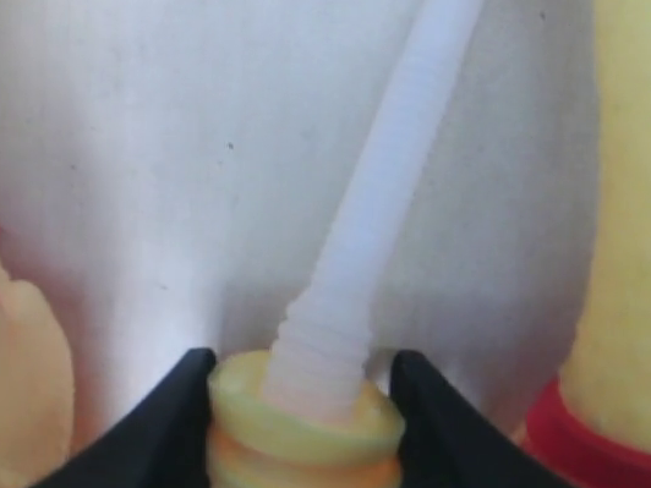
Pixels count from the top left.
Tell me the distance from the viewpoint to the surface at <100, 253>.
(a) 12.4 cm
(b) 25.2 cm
a
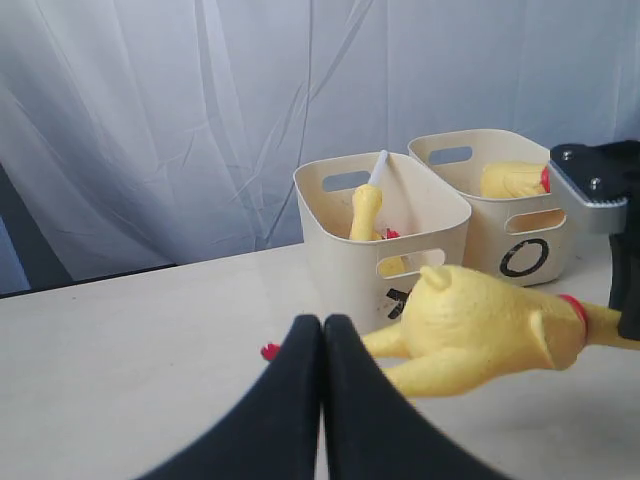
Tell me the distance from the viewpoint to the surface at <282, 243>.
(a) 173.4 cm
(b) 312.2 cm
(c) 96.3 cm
c
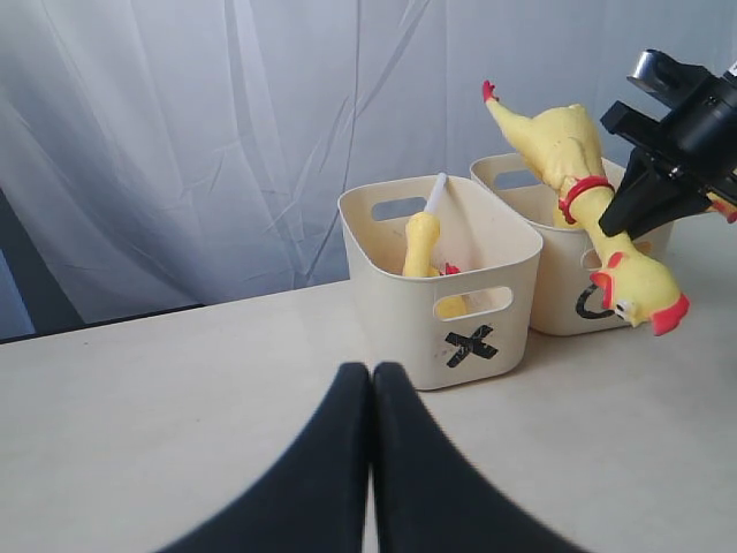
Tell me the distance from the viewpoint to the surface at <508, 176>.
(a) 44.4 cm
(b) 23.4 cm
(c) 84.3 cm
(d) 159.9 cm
c
